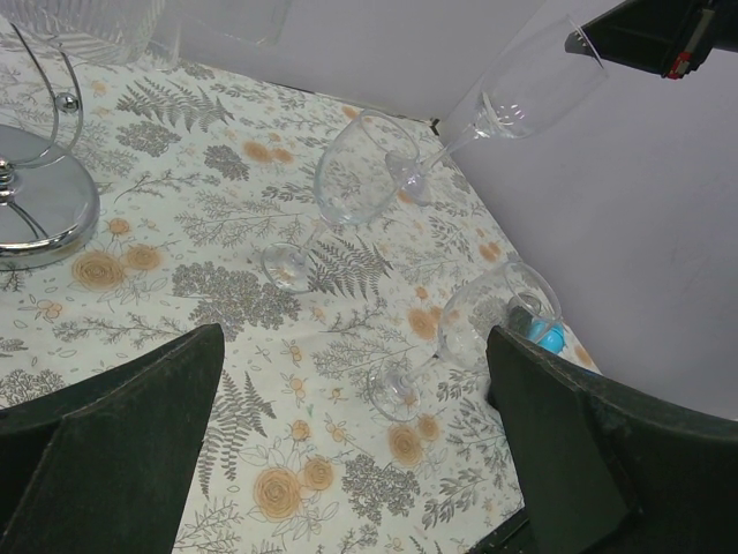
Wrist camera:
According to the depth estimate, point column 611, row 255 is 80 cm from the camera.
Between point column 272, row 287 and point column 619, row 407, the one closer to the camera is point column 619, row 407.
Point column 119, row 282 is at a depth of 39 cm.
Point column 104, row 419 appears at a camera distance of 8 cm.
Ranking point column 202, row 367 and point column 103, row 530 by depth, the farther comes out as point column 202, row 367.
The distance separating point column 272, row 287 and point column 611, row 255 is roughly 63 cm.
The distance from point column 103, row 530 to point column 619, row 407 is 10 cm.
